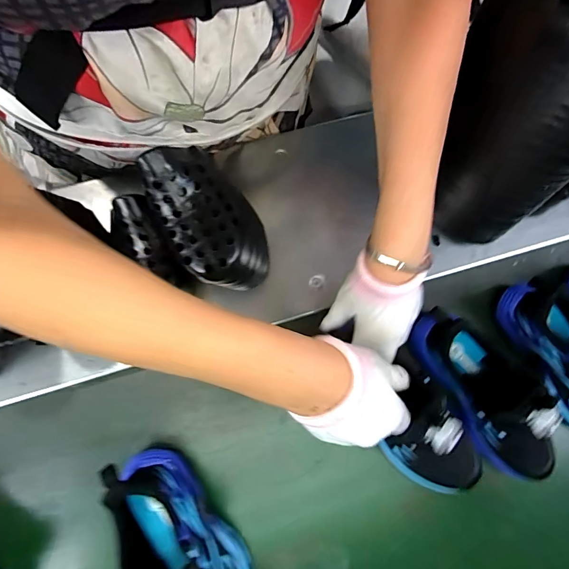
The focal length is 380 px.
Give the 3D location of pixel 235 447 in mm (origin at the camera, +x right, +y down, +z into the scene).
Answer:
(-56, 188, 445)

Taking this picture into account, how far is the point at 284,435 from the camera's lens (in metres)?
0.443

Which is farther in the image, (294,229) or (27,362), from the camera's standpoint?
(294,229)

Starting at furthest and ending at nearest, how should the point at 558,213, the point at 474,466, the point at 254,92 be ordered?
1. the point at 558,213
2. the point at 474,466
3. the point at 254,92

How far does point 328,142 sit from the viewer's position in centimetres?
60.8

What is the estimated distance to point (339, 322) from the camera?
14.81 inches

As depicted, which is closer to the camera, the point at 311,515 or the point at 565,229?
the point at 311,515

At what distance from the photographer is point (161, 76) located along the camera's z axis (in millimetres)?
271

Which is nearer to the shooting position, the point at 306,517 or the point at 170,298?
the point at 170,298

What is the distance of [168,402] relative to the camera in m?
0.468

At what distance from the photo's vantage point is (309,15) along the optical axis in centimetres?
30.8

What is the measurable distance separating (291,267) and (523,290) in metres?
0.343

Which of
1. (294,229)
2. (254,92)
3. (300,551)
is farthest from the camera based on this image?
(294,229)

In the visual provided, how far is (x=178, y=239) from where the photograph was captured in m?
0.349

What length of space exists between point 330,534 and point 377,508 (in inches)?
2.35

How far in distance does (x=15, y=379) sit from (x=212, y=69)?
0.390 metres

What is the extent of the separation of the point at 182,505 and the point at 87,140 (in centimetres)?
36.3

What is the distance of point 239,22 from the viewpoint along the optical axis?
0.880 ft

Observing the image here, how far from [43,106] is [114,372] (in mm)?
286

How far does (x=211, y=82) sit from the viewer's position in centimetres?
28.7

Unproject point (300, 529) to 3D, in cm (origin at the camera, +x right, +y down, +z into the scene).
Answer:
(1.9, 27.3, 42.5)

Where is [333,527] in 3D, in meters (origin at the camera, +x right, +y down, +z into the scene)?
(0.055, 0.271, 0.424)

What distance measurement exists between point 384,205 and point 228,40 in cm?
16.9
